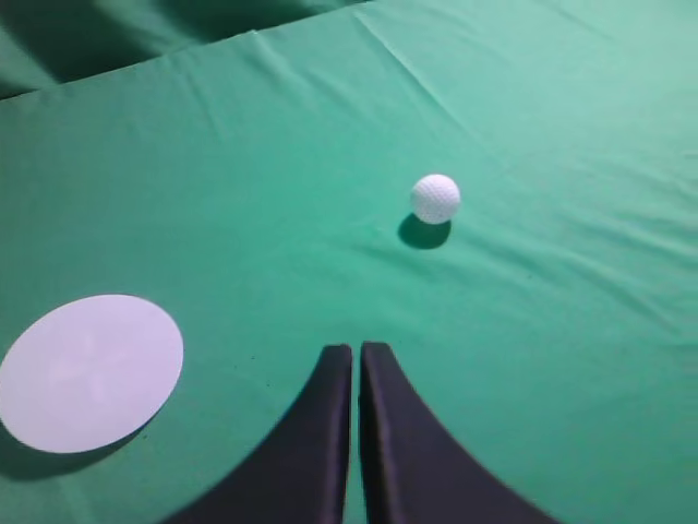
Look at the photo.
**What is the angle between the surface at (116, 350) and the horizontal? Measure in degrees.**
4°.

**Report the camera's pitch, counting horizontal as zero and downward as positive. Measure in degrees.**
51°.

